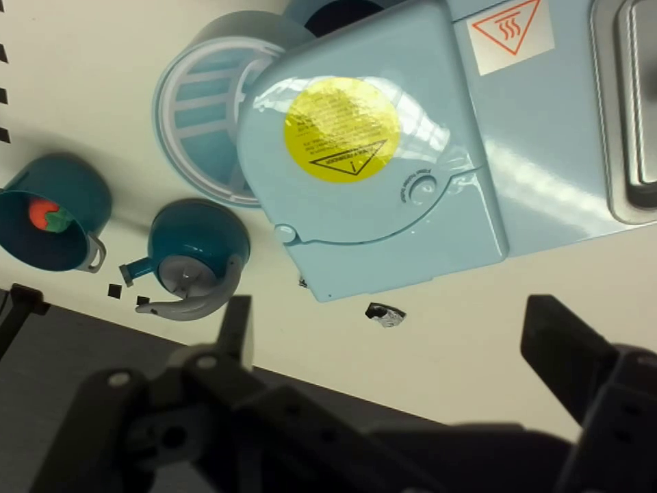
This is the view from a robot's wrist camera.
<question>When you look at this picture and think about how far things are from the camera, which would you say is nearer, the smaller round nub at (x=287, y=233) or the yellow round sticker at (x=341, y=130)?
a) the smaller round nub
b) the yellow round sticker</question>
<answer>b</answer>
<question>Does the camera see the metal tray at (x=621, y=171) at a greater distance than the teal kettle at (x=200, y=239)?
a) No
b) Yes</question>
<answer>a</answer>
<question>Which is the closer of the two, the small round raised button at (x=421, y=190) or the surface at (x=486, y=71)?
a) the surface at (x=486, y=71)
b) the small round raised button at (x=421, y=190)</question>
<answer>a</answer>
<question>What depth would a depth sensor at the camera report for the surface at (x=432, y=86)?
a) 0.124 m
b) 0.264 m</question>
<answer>b</answer>
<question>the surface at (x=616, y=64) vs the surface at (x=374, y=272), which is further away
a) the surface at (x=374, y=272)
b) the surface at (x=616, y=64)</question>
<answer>a</answer>
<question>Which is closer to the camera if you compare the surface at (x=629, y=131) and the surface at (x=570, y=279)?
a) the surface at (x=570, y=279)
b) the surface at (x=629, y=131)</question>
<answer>b</answer>
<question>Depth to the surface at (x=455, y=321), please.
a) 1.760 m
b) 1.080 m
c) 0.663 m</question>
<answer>c</answer>
